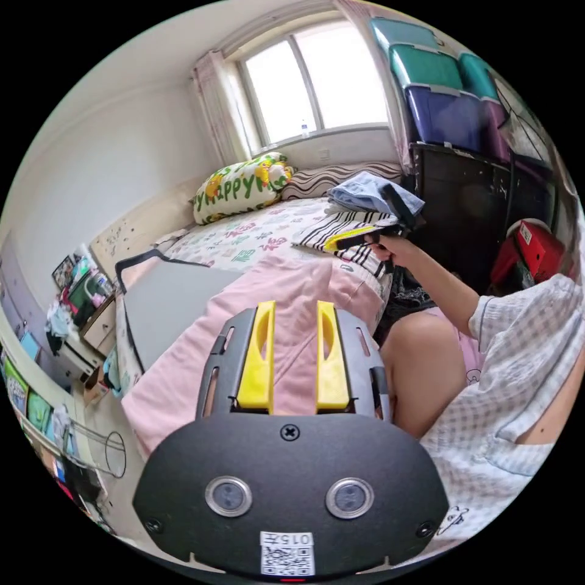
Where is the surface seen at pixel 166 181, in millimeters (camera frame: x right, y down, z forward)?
(-1644, -1496, 1505)

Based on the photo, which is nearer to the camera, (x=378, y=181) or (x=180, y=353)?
(x=180, y=353)

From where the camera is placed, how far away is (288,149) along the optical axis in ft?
4.453

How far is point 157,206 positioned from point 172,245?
2.342 ft

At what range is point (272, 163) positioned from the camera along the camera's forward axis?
1241mm

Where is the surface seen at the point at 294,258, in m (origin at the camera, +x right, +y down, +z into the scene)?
(-0.002, -0.138, 0.591)

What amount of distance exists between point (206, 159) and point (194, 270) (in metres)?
2.249

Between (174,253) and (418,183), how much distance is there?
1820 mm

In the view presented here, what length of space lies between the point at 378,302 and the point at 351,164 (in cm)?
137.7

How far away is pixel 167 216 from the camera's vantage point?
1.635 metres

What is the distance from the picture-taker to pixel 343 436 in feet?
0.141

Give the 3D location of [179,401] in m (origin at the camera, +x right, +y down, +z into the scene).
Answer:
(-0.198, 0.178, 0.222)

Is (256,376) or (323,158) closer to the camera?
(256,376)

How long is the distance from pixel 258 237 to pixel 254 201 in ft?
2.507

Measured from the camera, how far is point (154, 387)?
25.1 cm

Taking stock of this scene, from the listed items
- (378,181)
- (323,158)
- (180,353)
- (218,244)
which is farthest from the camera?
(323,158)

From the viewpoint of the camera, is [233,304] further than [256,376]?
Yes

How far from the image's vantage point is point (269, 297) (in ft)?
1.190

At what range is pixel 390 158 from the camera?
3.169ft

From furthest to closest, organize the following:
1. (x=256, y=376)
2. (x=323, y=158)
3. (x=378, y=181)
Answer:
(x=323, y=158) → (x=378, y=181) → (x=256, y=376)

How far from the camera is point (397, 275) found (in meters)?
0.616

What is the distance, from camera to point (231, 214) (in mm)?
1549

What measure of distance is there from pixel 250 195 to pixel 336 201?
0.888 meters
